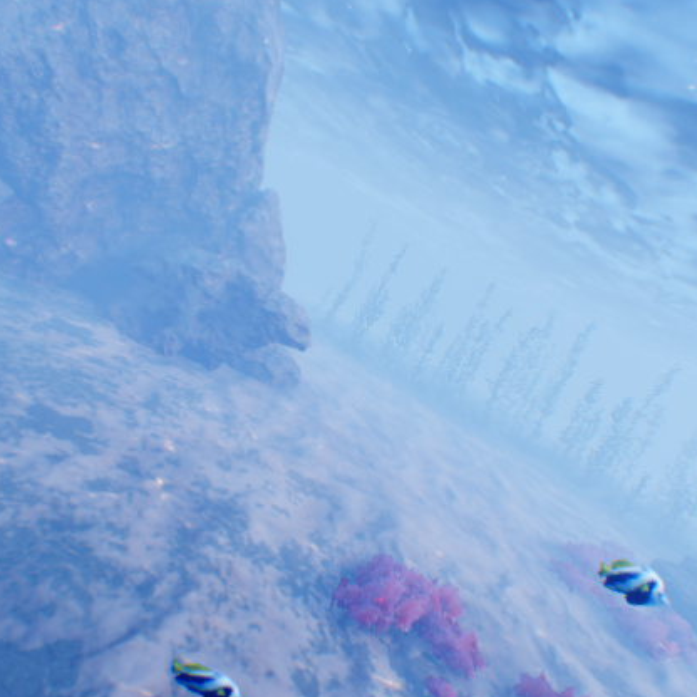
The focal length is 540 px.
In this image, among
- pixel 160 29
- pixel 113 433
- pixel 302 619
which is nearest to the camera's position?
pixel 302 619

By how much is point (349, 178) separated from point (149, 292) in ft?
142

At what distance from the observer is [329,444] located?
15.6 metres

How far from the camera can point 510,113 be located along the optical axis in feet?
67.3

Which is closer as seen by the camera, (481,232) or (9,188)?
(9,188)

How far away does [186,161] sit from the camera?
18050mm

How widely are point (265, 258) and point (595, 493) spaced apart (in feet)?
72.6

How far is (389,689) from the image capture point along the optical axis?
284 inches

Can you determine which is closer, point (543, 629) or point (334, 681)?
point (334, 681)

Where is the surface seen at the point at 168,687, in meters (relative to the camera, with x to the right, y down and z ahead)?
(-1.95, 3.70, 5.74)

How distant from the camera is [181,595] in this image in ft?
23.3

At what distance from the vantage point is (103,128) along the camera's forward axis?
16.1 meters

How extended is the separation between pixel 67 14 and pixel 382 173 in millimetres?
31993

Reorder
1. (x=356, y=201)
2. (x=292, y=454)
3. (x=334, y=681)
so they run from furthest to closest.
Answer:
(x=356, y=201) → (x=292, y=454) → (x=334, y=681)

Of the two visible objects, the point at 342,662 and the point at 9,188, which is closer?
the point at 342,662

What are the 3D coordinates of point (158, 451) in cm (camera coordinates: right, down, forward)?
(-367, 202, 1043)

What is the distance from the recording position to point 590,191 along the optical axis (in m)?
23.8

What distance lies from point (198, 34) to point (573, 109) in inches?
481

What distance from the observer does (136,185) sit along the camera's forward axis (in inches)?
700

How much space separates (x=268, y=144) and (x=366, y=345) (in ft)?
120

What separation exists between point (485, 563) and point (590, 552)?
595 centimetres

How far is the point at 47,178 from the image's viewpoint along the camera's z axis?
1512cm

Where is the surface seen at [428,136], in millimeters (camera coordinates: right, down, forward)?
(4247, -11140, 28722)
